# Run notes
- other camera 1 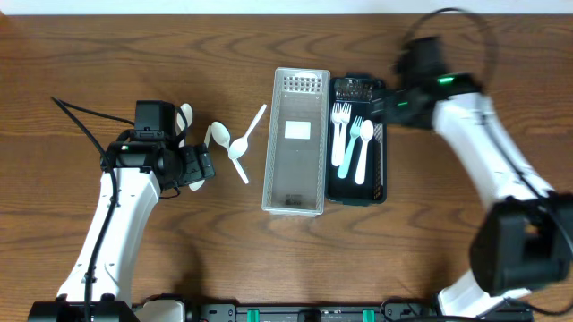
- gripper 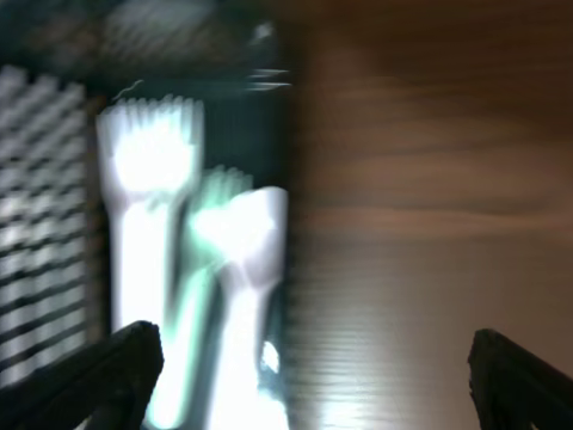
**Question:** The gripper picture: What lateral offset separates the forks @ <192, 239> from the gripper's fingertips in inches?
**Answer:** left: 2.7 inches

